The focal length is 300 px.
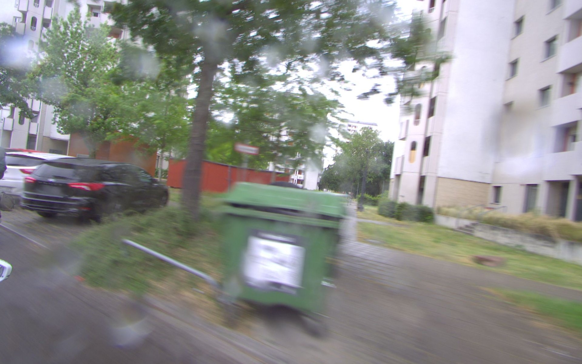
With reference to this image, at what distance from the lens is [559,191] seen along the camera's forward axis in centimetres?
1499

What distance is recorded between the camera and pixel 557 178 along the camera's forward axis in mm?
14263

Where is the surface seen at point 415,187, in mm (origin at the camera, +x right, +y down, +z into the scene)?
(8780, -193, 21277)

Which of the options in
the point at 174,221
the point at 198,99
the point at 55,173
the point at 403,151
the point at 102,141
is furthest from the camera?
the point at 403,151

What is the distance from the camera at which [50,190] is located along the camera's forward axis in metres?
6.38

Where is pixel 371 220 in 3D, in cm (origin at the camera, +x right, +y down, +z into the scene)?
(449, 167, 1696)

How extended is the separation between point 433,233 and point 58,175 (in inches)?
538

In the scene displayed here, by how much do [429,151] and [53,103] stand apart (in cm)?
2737

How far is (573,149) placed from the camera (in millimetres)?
12223

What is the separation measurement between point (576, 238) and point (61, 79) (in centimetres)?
2612

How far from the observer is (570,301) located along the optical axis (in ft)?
17.8

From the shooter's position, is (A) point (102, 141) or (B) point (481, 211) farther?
(A) point (102, 141)

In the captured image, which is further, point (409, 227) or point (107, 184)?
point (409, 227)

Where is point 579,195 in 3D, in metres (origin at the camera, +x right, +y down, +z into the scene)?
(13.40, 0.24, 13.95)

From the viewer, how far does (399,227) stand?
15.0m

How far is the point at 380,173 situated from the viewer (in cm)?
7854

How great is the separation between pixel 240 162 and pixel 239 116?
311 cm

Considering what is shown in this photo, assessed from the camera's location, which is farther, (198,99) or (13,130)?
(13,130)

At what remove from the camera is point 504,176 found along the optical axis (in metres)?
18.8

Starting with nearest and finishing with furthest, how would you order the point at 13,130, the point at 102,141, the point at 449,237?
the point at 449,237, the point at 102,141, the point at 13,130

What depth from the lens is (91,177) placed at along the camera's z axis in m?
6.63

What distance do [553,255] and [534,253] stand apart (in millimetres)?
845

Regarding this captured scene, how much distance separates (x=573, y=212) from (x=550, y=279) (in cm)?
788
